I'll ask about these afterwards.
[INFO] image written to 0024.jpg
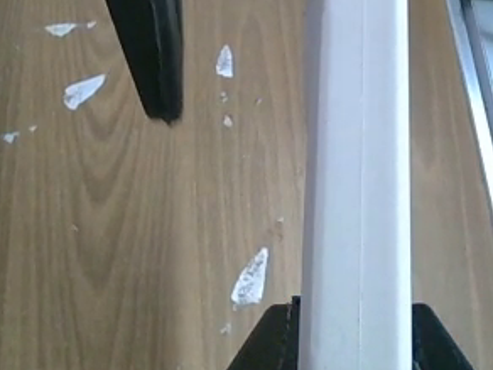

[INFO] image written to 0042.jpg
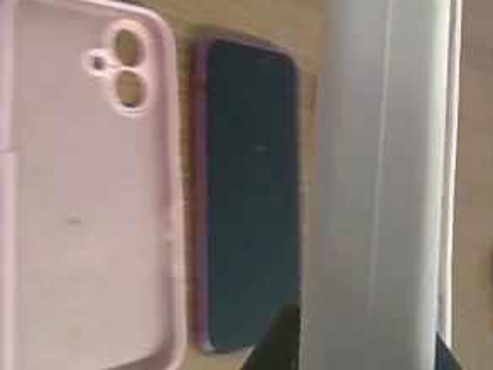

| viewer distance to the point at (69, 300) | 25.9 centimeters |
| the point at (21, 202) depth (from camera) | 24.6 centimeters |
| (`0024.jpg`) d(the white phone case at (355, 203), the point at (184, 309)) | 23.6 centimeters |
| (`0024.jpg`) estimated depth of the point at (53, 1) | 33.1 centimeters |
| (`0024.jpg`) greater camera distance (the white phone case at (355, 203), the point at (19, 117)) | the point at (19, 117) |
